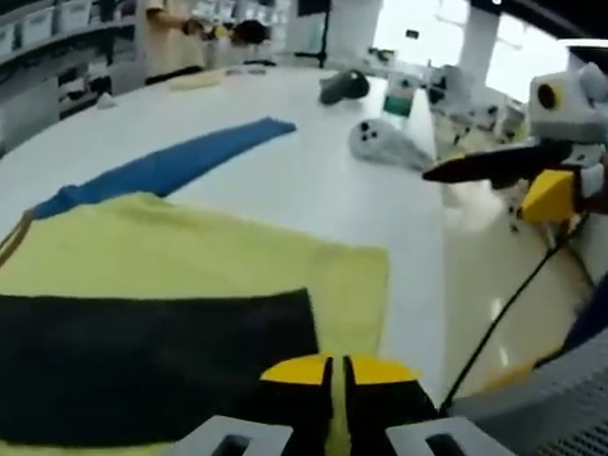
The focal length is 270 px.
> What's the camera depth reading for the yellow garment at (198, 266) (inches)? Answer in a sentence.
The yellow garment at (198, 266) lies at roughly 7.7 inches from the camera.
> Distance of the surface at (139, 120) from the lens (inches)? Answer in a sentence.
The z-distance from the camera to the surface at (139, 120) is 20.7 inches.
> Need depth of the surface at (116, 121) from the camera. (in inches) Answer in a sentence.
From the viewpoint of this photo, the surface at (116, 121) is 21.1 inches away.
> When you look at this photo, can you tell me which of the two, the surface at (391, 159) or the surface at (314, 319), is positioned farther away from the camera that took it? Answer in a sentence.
From the camera's viewpoint, the farther of the surface at (391, 159) and the surface at (314, 319) is the surface at (391, 159).
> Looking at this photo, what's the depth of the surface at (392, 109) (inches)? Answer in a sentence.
The distance from the camera to the surface at (392, 109) comes out to 19.3 inches.
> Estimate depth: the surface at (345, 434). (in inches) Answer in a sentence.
The surface at (345, 434) sits 4.3 inches from the camera.
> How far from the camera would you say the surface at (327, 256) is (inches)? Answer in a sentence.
The surface at (327, 256) appears at a camera distance of 8.4 inches.
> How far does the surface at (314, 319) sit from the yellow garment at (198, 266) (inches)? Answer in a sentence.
distance from the yellow garment at (198, 266) to the surface at (314, 319) is roughly 3.7 inches
